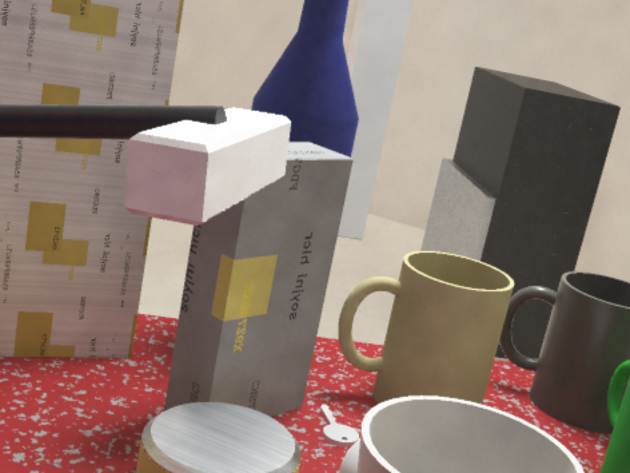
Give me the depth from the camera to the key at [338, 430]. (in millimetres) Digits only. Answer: 585
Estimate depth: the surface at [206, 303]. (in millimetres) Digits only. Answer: 541
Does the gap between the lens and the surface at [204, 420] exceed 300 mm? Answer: yes
